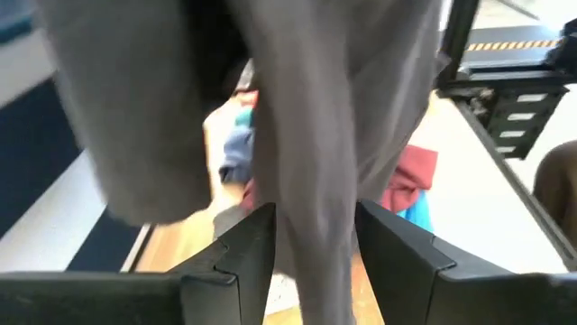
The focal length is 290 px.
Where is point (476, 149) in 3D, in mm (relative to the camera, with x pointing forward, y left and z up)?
(449, -287, 24)

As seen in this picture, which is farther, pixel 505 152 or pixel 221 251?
pixel 505 152

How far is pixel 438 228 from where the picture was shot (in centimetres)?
34.5

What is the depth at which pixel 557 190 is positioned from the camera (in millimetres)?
570

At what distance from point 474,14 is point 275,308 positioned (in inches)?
21.39

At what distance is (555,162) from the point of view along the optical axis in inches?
23.07

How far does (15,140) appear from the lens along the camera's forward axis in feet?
0.591

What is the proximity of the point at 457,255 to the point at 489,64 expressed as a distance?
67.8cm

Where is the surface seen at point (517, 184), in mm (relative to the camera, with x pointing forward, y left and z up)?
(388, -304, -26)

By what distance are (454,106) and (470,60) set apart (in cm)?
13.8

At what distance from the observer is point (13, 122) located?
17.8 centimetres

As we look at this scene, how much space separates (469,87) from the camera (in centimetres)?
57.1

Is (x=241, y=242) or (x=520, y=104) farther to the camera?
(x=520, y=104)

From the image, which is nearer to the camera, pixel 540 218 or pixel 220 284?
pixel 220 284

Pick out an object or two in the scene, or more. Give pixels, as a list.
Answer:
- dark grey garment [315, 208]

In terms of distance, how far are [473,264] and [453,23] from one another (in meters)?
0.560

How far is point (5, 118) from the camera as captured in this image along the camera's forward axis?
0.568 feet

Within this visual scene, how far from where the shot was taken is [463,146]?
0.455 metres
